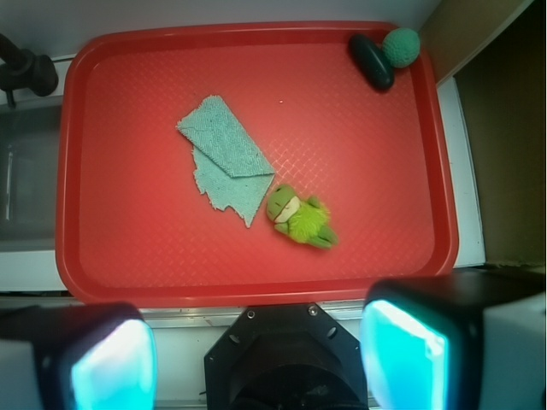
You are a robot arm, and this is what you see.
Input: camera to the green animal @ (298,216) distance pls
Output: Roughly 26.2 cm.
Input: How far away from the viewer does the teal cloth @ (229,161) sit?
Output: It's roughly 29.0 cm from the lens.
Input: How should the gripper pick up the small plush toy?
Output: Gently, around its body.
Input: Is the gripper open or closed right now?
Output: It's open.
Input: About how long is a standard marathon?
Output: A marathon is about 42.2 kilometres, or 26.2 miles, long.
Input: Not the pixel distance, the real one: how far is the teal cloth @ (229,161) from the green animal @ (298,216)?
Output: Estimated: 9.2 cm.
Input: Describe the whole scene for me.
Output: A red tray holds a folded teal cloth, a small green plush animal, a dark oval object and a textured green ball. There is a dark tap and a grey basin on the left, and a wooden panel on the right. Parts of the gripper show along the bottom, with a bright blue glow on its two fingers.
